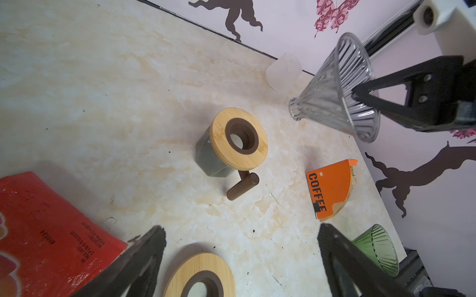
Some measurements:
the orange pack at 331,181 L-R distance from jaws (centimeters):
22 to the right
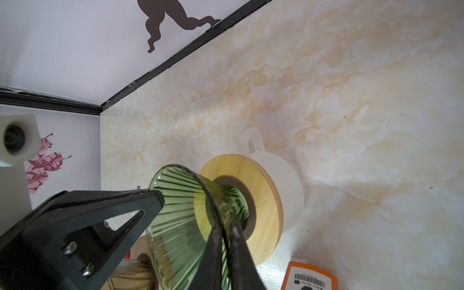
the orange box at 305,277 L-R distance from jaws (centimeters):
9 to the right
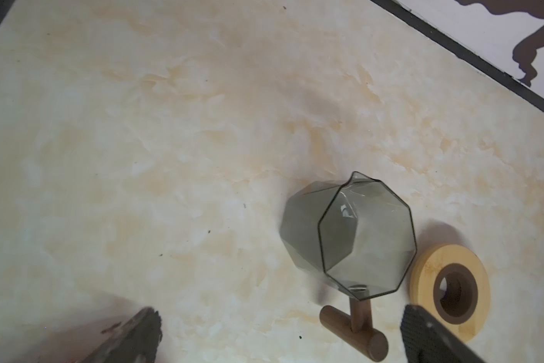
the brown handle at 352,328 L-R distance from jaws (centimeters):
6 to the right
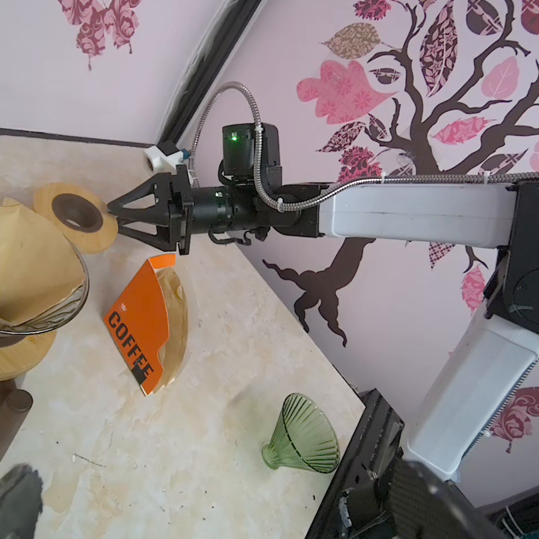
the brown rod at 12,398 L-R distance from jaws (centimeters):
15 to the left
